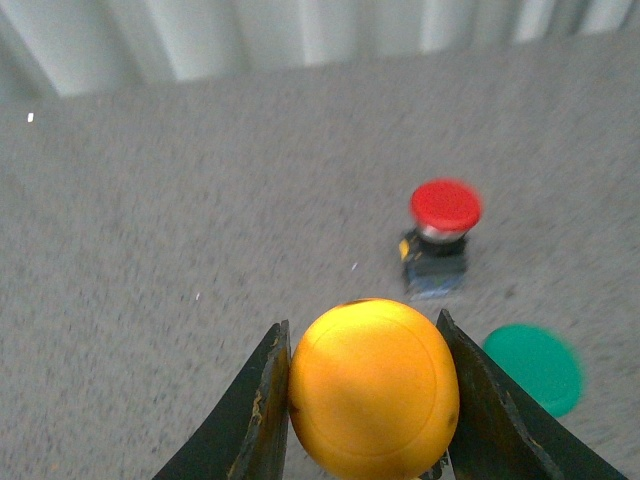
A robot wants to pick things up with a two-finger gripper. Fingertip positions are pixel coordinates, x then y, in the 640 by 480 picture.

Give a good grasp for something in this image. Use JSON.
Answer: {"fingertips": [[388, 229], [492, 246]]}

